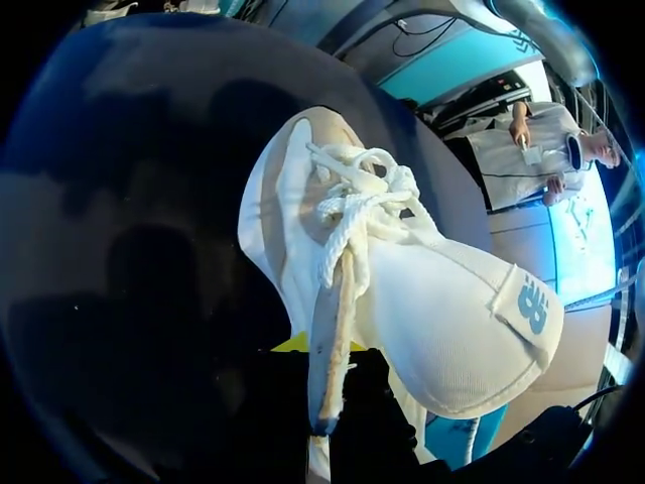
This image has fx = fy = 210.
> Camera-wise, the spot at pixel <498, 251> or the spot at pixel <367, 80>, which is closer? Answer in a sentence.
The spot at pixel <498, 251> and the spot at pixel <367, 80> differ in depth, and the closer of them is the spot at pixel <367, 80>.
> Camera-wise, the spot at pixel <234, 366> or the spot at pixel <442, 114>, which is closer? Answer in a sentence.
The spot at pixel <234, 366> and the spot at pixel <442, 114> differ in depth, and the closer of them is the spot at pixel <234, 366>.
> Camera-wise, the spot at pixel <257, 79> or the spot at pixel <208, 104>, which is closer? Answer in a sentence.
The spot at pixel <257, 79> and the spot at pixel <208, 104> differ in depth, and the closer of them is the spot at pixel <208, 104>.
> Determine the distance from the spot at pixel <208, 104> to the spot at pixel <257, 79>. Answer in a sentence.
Taking depth into account, the spot at pixel <208, 104> and the spot at pixel <257, 79> are 0.071 meters apart.
